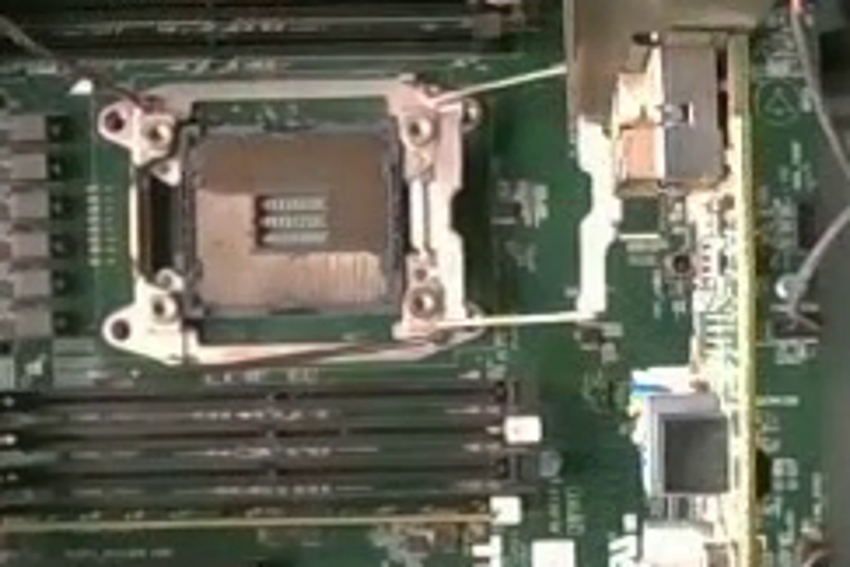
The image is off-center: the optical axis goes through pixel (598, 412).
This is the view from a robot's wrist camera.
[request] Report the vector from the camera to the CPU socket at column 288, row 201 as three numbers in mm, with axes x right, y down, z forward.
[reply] (-83, -57, 370)
